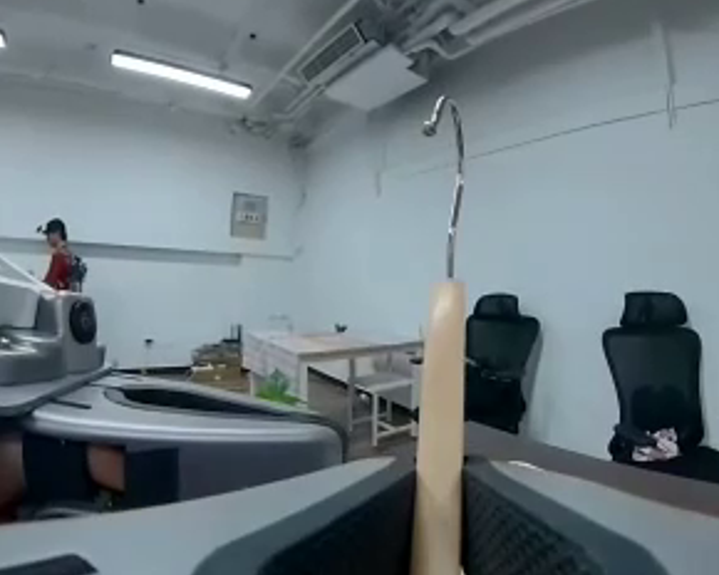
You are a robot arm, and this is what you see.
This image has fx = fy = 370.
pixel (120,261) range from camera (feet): 13.4
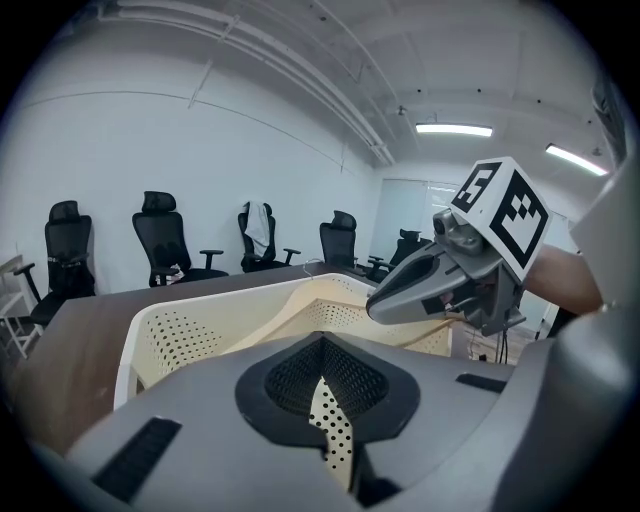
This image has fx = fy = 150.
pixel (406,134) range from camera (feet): 8.9
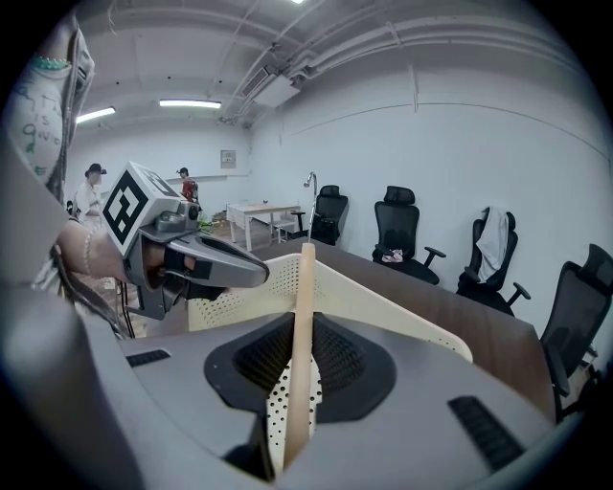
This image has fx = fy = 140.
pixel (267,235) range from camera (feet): 10.5
